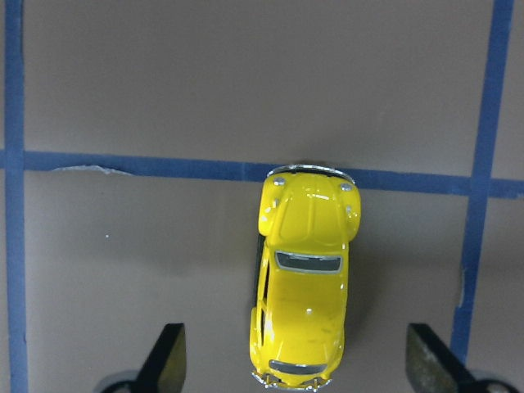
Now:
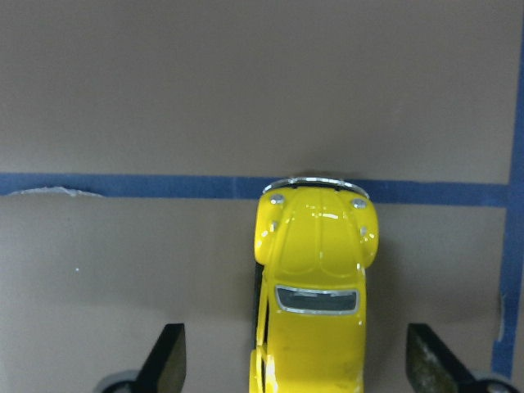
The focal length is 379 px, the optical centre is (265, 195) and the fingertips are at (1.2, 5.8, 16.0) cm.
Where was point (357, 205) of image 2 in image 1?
[344, 188]
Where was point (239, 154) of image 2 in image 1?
[248, 143]
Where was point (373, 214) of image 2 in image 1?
[357, 196]
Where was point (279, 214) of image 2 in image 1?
[280, 194]
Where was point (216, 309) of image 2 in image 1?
[223, 272]
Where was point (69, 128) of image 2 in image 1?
[105, 116]
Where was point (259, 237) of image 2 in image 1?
[262, 212]
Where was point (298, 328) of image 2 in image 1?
[293, 283]
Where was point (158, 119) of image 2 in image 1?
[182, 111]
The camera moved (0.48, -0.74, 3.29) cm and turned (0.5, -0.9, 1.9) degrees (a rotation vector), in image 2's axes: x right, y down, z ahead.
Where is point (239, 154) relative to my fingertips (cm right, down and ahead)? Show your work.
In image 1: (248, 143)
Lens distortion: small
With the camera's turn undone = (248, 143) rotated by (-0.5, 0.9, -1.9) degrees = (252, 147)
Parallax in x = 252 - 239 = 13 px
Pixels from centre = 252 - 265 = -13 px
Depth = (focal length * move right - pixels from centre * move ahead) / parallax = (379 * 0.48 - (-13) * 3.29) / 13 = (181.92 - (-42.77)) / 13 = 224.69 / 13 = 17.3 cm
Right of the camera = (x - centre x) * depth / focal length = (239 - 265) * 17.3 / 379 = -1.2 cm
Down from the camera = (y - centre y) * depth / focal length = (154 - 195) * 17.3 / 379 = -1.9 cm
Offset = (right, down, depth) - fingertips = (-1.2, -1.9, 17.3) - (1.2, 5.8, 16.0) = (-2.4, -7.7, 1.3) cm
Between the fingers? no
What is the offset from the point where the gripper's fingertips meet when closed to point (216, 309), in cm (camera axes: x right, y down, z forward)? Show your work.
In image 1: (223, 272)
Lens distortion: small
With the camera's turn undone = (223, 272) rotated by (-0.5, 0.9, -1.9) degrees = (232, 277)
Parallax in y = 277 - 309 = -32 px
Pixels from centre = 277 - 195 = 82 px
Depth = (focal length * move down - pixels from centre * move ahead) / parallax = (379 * (-0.74) - 82 * 3.29) / (-32) = (-280.46 - 269.78) / (-32) = -550.24 / (-32) = 17.2 cm
Right of the camera = (x - centre x) * depth / focal length = (216 - 265) * 17.2 / 379 = -2.2 cm
Down from the camera = (y - centre y) * depth / focal length = (309 - 195) * 17.2 / 379 = 5.2 cm
Offset = (right, down, depth) - fingertips = (-2.2, 5.2, 17.2) - (1.2, 5.8, 16.0) = (-3.4, -0.6, 1.2) cm
Between the fingers? maybe
